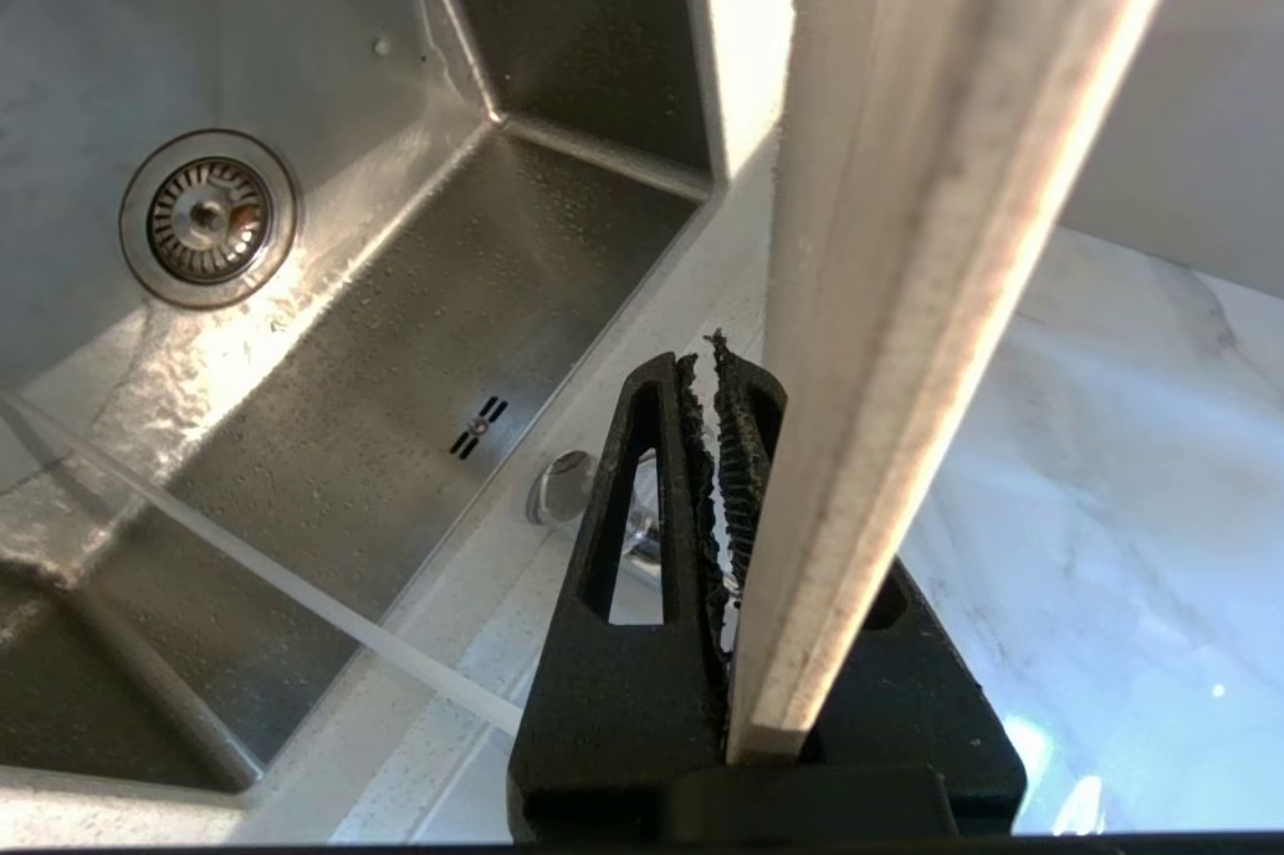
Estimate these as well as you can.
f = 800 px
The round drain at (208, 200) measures 109 millimetres across.
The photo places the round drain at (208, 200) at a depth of 497 millimetres.
